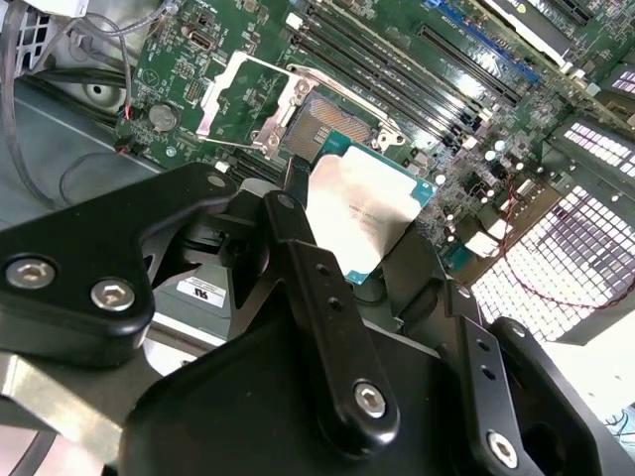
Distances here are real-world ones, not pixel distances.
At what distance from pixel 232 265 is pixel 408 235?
0.235ft

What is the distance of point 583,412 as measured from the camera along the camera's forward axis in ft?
0.30

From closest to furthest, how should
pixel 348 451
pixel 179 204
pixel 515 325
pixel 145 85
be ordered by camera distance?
pixel 348 451 → pixel 179 204 → pixel 515 325 → pixel 145 85

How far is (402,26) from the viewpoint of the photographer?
0.852 ft

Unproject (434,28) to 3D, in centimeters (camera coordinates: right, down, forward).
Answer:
(7.8, -13.9, 26.0)

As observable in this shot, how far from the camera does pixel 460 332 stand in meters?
0.10

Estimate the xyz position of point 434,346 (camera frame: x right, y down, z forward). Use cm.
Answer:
(3.1, 2.9, 10.4)

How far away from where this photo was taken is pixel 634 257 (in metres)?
0.22

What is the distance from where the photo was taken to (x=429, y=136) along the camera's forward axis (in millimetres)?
298

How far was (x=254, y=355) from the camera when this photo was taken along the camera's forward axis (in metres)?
0.07

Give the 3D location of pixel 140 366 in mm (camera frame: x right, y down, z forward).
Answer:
(-30, 22, 66)

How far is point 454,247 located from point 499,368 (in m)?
0.27

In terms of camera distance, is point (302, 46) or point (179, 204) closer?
point (179, 204)

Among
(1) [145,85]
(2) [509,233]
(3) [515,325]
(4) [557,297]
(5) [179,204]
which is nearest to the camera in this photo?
(5) [179,204]

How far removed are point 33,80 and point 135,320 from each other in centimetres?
32.7

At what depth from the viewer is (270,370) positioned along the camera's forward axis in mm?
68

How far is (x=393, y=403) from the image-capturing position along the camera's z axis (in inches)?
2.59

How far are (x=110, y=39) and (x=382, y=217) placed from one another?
258 mm

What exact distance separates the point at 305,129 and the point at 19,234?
247 millimetres

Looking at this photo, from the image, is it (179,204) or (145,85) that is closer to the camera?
(179,204)

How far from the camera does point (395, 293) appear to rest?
0.14 metres

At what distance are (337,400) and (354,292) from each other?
28.1 cm
